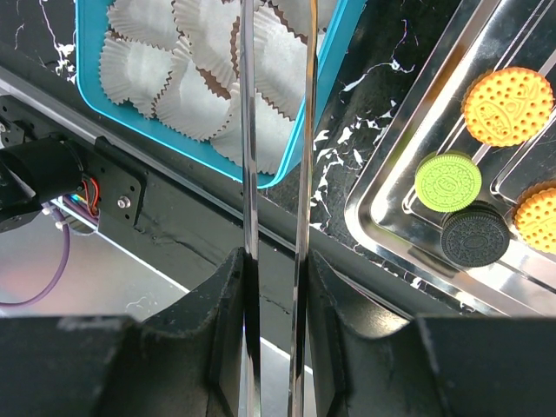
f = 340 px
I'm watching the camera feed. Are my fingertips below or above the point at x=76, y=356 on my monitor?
above
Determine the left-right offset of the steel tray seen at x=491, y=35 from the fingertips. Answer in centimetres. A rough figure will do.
13 cm to the right
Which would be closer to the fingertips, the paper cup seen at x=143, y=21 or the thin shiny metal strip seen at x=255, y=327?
the thin shiny metal strip
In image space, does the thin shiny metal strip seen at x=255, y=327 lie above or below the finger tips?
below
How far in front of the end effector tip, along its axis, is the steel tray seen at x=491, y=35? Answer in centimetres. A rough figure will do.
14 cm
